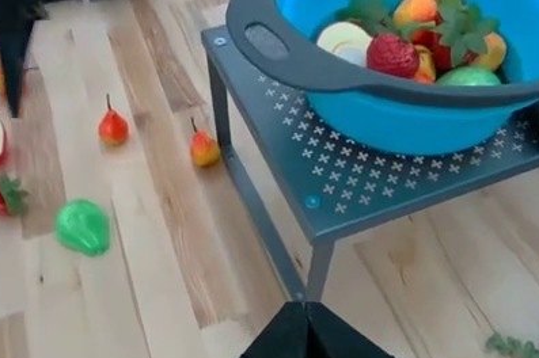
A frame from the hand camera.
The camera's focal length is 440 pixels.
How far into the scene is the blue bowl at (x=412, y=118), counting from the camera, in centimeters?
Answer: Approximately 23 cm.
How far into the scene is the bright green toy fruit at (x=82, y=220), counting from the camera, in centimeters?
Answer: Approximately 40 cm.
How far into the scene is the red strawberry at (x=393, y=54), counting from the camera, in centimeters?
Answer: Approximately 26 cm.
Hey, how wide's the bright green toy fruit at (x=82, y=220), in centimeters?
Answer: I'd put it at 5 cm.
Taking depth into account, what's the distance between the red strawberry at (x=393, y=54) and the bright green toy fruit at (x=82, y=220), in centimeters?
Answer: Looks like 30 cm.
